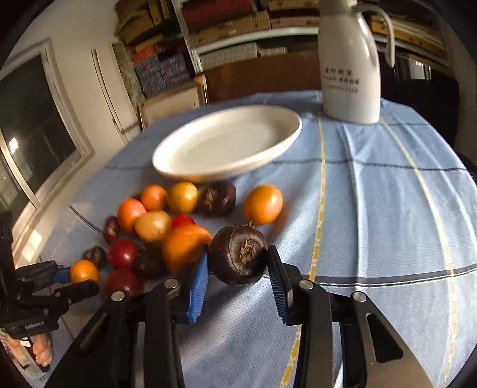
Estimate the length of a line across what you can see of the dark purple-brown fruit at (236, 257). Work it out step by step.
Physical size ≈ 4.0 cm
Edge pixels: (236, 285), (238, 224)
Size in pixels = √((238 - 236)² + (285 - 224)²) = 61 px
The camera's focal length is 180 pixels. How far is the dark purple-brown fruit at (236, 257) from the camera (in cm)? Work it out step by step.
Depth = focal length · physical size / size in pixels = 180 · 4.0 / 61 = 11.8 cm
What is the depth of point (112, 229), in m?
0.193
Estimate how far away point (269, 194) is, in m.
0.168
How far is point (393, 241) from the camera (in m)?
0.125
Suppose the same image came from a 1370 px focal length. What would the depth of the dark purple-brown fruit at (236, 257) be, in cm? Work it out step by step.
Depth = focal length · physical size / size in pixels = 1370 · 4.0 / 61 = 89.8 cm
